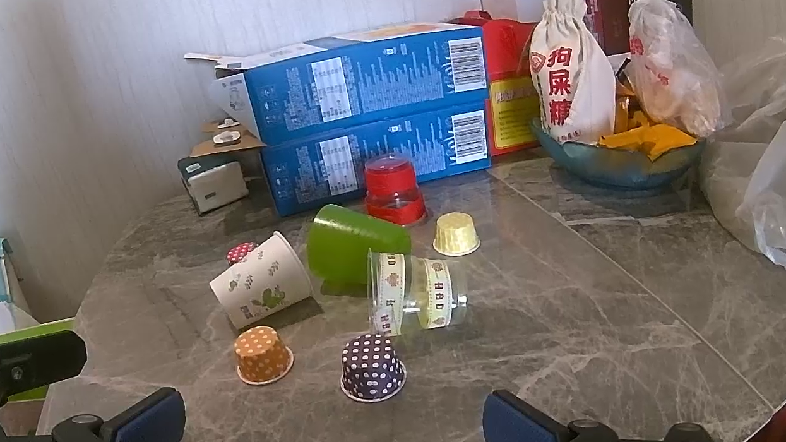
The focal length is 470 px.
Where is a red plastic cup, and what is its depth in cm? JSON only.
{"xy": [393, 189], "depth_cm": 49.8}
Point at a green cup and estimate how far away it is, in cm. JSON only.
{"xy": [353, 250], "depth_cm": 40.9}
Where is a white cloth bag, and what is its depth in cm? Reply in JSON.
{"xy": [571, 74], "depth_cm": 44.4}
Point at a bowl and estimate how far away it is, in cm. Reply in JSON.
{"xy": [619, 163], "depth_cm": 42.8}
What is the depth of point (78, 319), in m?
0.508
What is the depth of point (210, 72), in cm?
71.2
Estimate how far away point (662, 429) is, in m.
0.236
